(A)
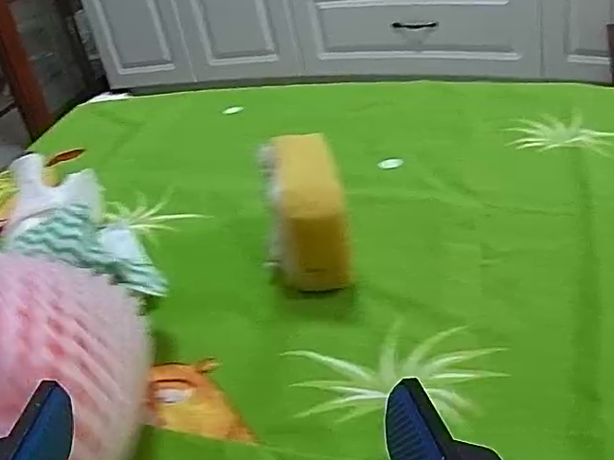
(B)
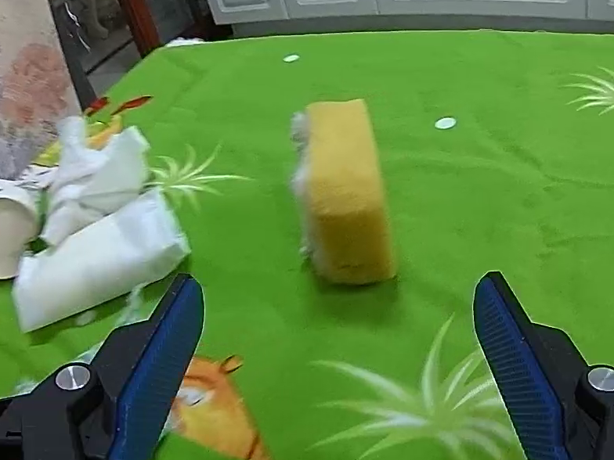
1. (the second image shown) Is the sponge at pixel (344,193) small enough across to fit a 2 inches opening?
Yes.
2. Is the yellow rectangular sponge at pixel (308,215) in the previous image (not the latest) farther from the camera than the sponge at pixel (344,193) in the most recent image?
Yes.
